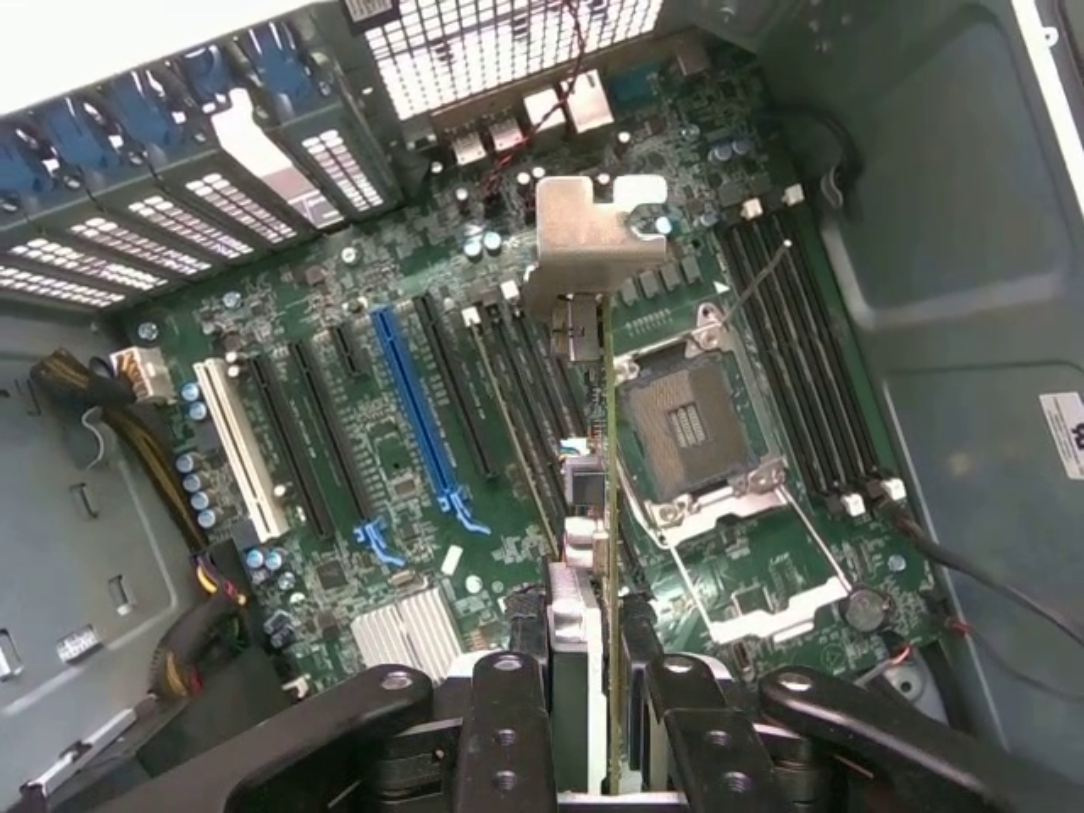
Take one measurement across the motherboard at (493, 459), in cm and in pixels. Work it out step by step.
Actual span ≈ 30.7 cm
Edge pixels: (240, 550), (851, 332)
Span in pixels = √((851 - 240)² + (550 - 332)²) = 649 px
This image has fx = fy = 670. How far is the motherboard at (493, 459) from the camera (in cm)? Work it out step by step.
Depth = focal length × actual span / span in pixels = 670 × 30.7 / 649 = 31.7 cm
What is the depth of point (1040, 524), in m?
0.24
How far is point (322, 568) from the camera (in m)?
0.31
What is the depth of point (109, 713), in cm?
22.5
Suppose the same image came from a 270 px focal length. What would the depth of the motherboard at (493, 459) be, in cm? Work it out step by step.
Depth = focal length × actual span / span in pixels = 270 × 30.7 / 649 = 12.8 cm
